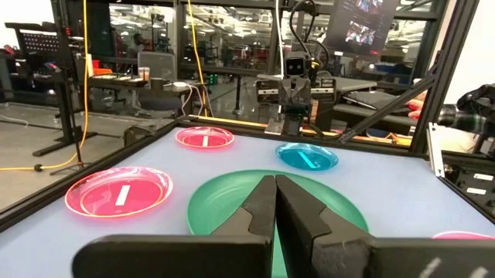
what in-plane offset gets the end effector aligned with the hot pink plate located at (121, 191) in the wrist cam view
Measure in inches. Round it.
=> 9 inches to the left and 6 inches down.
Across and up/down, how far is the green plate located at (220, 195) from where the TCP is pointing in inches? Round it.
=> 2 inches to the left and 7 inches down in the gripper's frame.
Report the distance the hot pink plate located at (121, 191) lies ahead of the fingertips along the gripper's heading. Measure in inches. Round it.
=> Approximately 10 inches.
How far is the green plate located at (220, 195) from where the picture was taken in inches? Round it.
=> Looks like 17 inches.
